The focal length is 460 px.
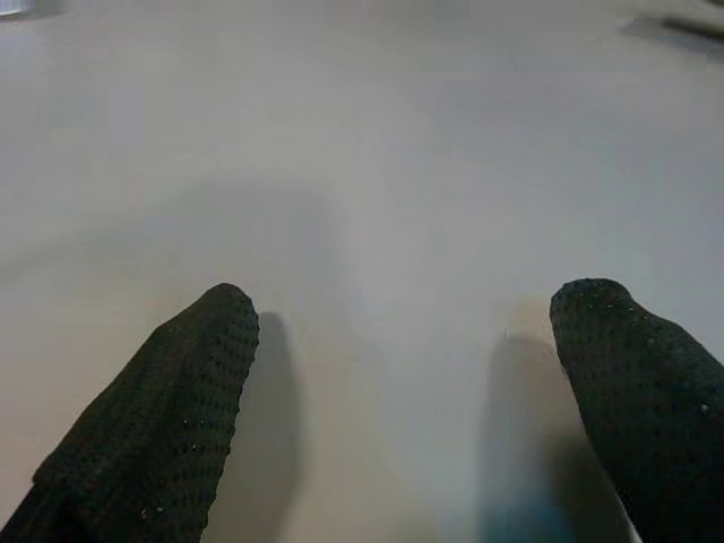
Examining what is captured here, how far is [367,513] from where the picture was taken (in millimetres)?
84

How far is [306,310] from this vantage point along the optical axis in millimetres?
114

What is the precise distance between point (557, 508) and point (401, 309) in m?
0.053

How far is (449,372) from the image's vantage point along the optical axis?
0.104 meters

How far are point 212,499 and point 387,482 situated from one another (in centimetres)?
3.2

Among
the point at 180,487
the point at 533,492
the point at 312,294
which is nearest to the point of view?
the point at 180,487

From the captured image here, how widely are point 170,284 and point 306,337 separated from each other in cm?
3.9

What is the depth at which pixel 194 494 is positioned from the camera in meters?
0.067

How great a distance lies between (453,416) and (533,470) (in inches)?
0.71

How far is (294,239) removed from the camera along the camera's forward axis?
13.1 centimetres

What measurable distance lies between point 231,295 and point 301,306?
29mm

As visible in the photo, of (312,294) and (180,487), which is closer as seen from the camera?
(180,487)

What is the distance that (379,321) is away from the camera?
11.2 centimetres

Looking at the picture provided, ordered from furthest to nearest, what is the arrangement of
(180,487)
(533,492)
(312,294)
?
(312,294) > (533,492) > (180,487)

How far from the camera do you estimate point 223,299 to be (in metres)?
0.085

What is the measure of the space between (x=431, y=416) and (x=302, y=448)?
2.7 cm

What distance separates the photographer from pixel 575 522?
0.272 feet

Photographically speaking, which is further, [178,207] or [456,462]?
[178,207]

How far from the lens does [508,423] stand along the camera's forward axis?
0.314ft

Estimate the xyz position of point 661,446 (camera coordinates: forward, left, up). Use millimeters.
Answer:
(64, -42, -24)

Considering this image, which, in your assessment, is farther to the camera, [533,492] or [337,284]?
[337,284]

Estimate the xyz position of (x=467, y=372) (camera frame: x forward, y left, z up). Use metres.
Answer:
(0.104, -0.023, -0.023)

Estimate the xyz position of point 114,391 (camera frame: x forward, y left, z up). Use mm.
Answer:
(62, 34, -16)
